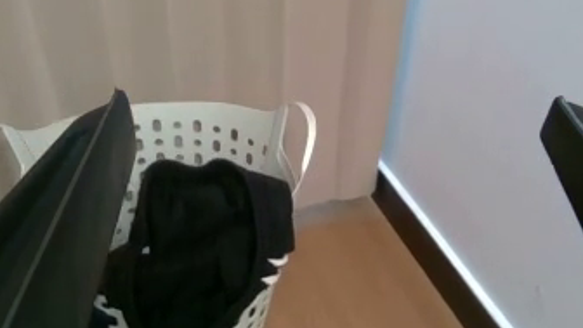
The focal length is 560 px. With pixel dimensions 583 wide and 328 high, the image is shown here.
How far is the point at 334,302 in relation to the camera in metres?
1.042

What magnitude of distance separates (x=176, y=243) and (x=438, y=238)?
55.0 cm

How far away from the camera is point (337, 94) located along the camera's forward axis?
3.448 feet

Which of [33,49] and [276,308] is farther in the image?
[276,308]

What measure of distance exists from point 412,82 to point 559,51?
13.81 inches

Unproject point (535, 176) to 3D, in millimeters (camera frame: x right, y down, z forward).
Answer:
(340, 17, 782)

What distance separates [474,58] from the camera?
33.37 inches

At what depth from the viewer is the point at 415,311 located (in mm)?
1037

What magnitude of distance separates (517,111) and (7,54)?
73.1cm

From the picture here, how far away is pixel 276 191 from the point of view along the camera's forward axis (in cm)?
68.5

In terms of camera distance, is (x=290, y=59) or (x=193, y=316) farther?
(x=290, y=59)

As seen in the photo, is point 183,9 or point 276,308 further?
point 276,308

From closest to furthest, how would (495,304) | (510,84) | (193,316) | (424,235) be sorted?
(193,316)
(510,84)
(495,304)
(424,235)

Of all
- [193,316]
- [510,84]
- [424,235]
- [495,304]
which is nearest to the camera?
[193,316]

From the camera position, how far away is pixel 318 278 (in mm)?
1084

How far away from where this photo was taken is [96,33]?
84.4 cm

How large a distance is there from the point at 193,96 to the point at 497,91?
0.489m

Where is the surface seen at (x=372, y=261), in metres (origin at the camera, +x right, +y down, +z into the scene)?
(0.161, 0.192, 1.126)

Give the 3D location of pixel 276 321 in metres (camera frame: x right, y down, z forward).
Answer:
(-0.025, 0.277, 1.005)

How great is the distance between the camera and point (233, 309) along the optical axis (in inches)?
24.84

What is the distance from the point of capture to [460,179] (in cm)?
94.8

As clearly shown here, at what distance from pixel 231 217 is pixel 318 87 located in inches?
15.90

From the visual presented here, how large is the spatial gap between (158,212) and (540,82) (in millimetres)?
516
